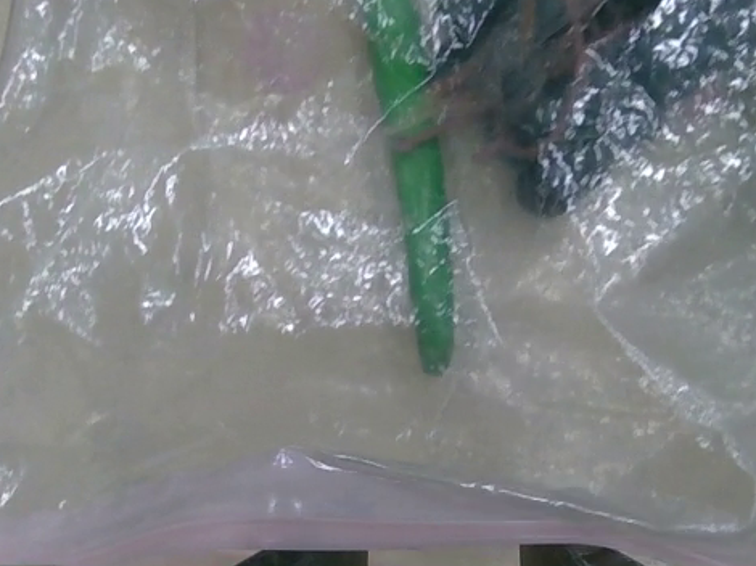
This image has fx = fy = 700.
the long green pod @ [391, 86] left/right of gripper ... left
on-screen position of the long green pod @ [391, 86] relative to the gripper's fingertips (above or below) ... above
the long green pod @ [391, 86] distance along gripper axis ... 11 centimetres
